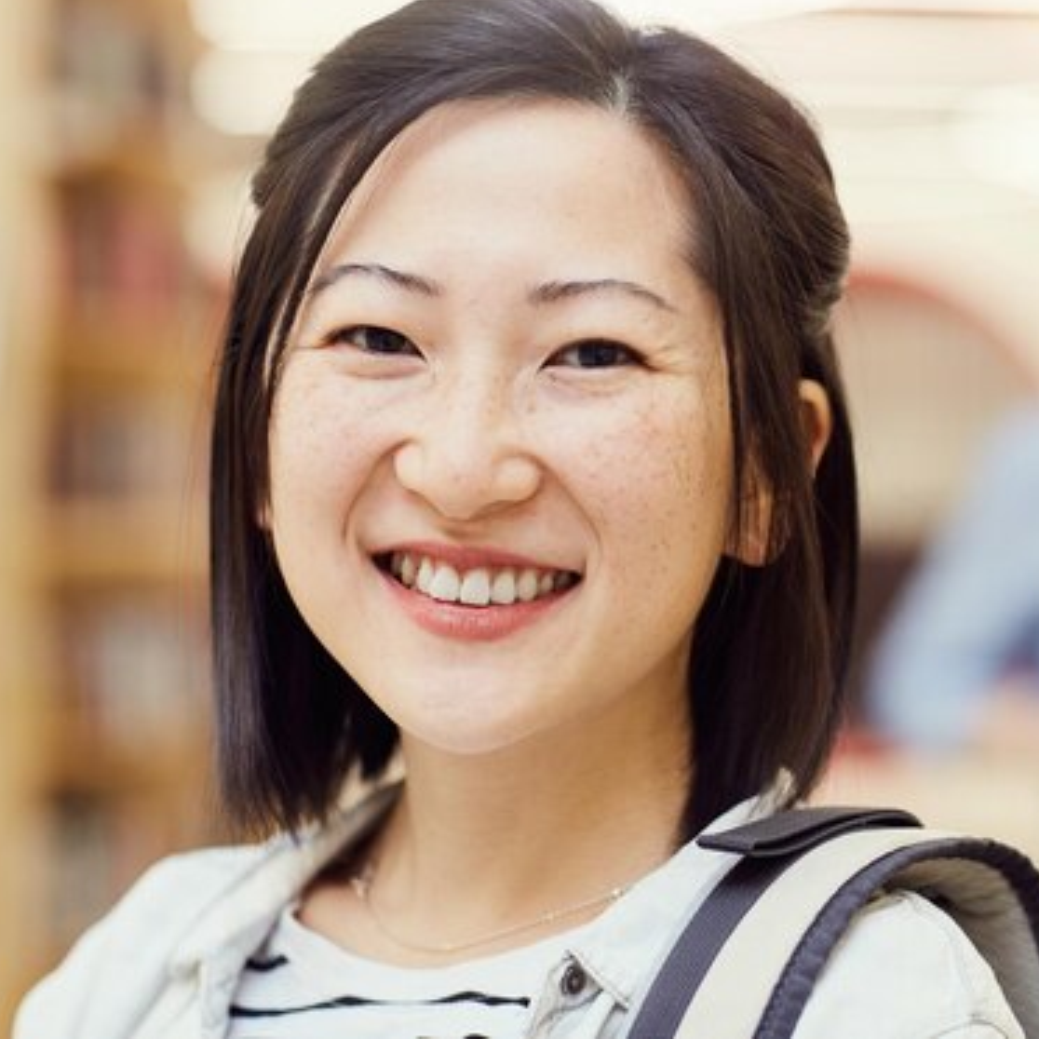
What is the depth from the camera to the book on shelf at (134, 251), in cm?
494.9
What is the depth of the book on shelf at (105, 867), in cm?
481.6
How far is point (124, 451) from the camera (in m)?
4.986
